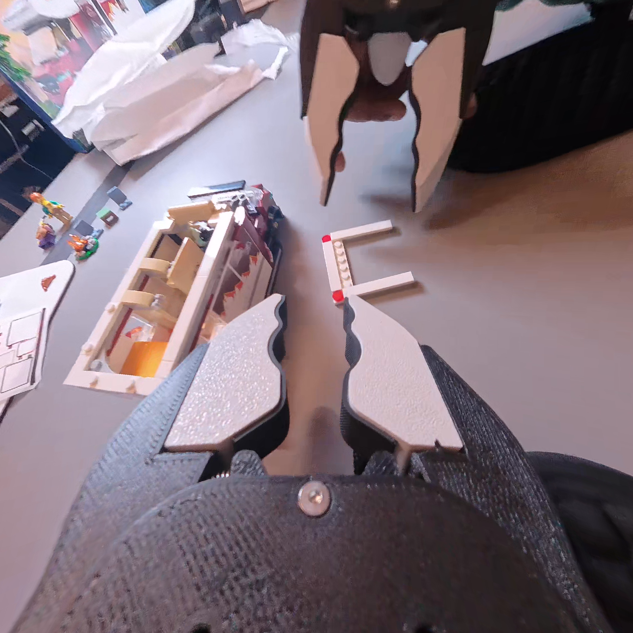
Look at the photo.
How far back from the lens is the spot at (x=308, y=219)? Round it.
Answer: approx. 24 cm
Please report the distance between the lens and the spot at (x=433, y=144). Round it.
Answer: approx. 16 cm
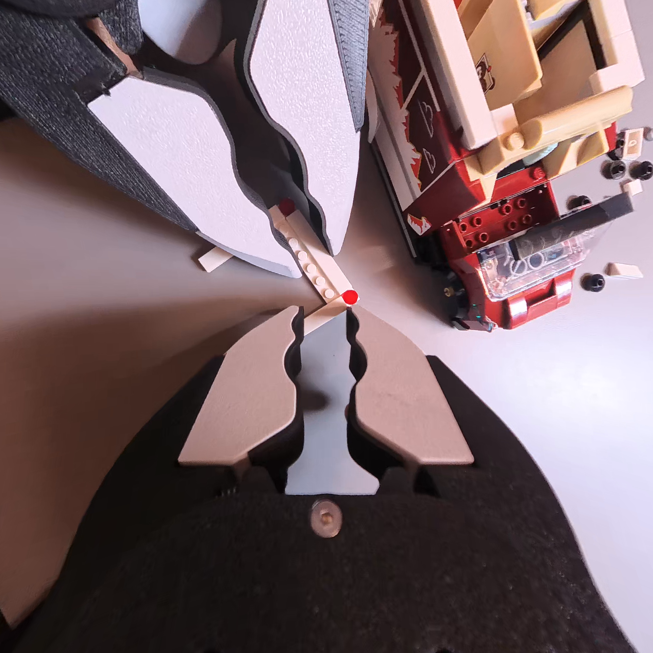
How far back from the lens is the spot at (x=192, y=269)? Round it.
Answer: approx. 14 cm
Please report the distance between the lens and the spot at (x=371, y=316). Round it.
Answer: approx. 12 cm
